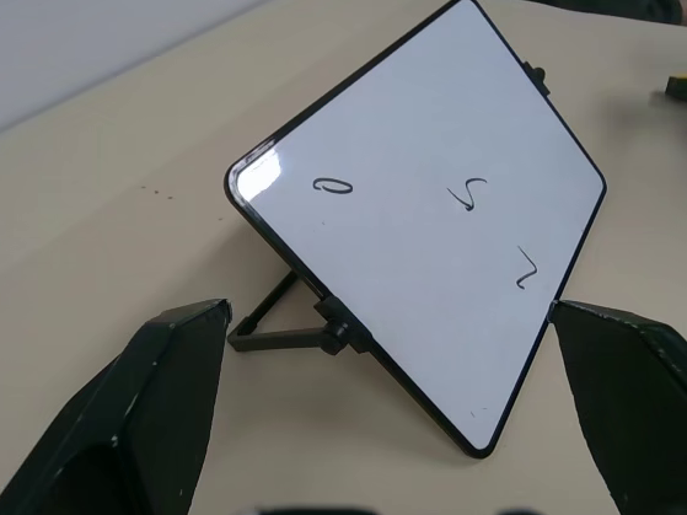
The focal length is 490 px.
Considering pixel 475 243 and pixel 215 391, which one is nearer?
pixel 215 391

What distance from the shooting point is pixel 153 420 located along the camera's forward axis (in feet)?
0.21

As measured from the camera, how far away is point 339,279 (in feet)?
0.76

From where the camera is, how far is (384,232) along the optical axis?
0.832ft

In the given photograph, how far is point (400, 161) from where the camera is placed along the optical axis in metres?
0.27

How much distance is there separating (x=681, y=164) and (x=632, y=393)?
0.42 meters

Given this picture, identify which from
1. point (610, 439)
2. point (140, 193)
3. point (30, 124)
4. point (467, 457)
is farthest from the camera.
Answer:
point (30, 124)

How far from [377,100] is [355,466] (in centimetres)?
20.0

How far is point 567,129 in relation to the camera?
0.38 metres

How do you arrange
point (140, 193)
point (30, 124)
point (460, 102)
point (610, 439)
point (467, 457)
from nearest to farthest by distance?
point (610, 439)
point (467, 457)
point (460, 102)
point (140, 193)
point (30, 124)

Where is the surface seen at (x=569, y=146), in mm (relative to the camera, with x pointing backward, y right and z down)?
(-374, 175, -86)

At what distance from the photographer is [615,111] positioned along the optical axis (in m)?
0.47

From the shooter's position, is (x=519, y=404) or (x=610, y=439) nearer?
(x=610, y=439)

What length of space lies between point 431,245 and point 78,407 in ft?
0.74

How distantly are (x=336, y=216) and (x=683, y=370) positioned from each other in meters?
0.18

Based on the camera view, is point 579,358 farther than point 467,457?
No

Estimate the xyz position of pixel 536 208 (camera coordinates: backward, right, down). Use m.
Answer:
(-0.330, 0.132, -0.034)

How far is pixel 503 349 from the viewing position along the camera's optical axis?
0.27 meters

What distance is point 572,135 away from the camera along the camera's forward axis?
0.38 metres

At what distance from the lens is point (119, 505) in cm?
6.1

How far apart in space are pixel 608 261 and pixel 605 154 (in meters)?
0.13

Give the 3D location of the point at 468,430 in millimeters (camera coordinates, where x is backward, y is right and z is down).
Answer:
(-243, 64, 89)

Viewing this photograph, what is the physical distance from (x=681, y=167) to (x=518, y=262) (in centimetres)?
21.8
